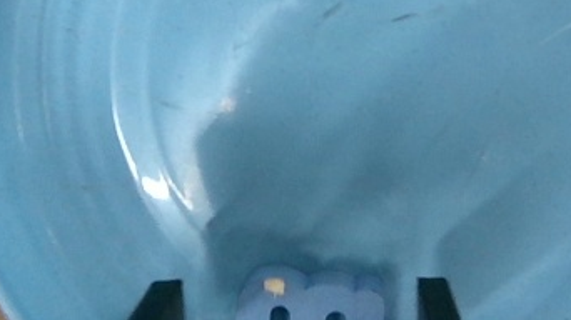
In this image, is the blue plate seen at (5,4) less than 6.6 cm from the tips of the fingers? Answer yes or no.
No.
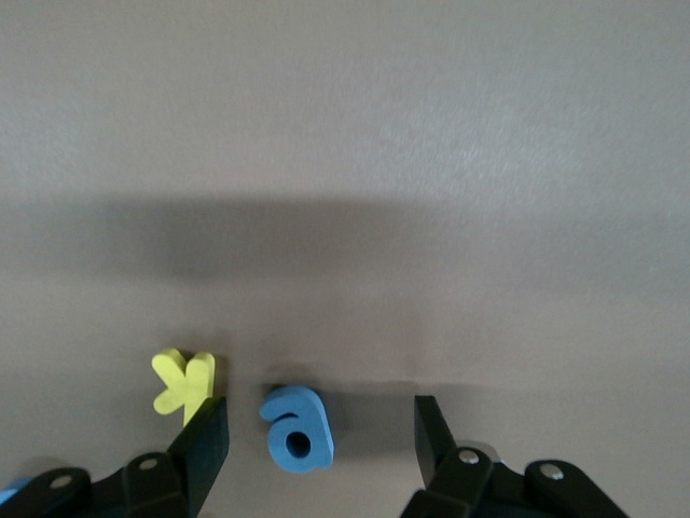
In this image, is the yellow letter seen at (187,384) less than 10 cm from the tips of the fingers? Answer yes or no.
Yes.
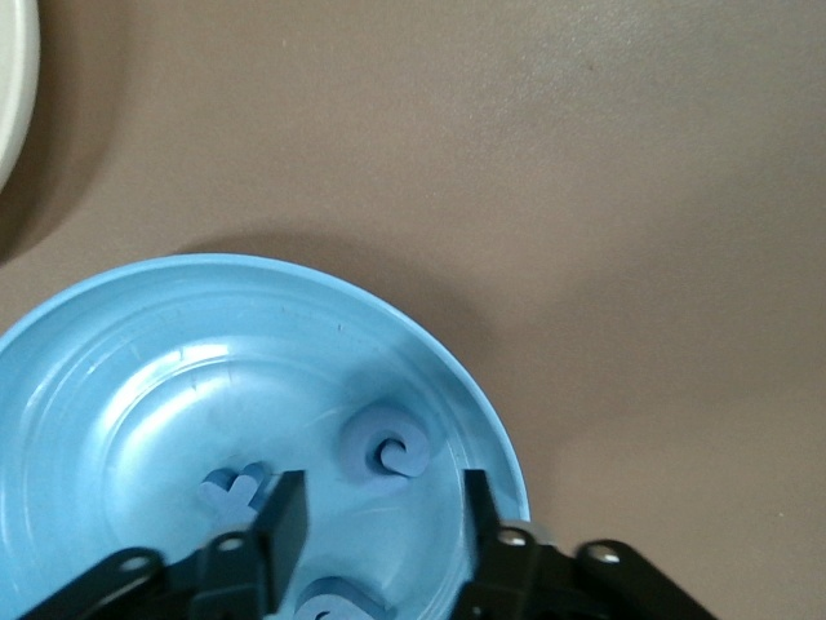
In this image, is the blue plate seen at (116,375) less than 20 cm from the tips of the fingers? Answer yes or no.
Yes.
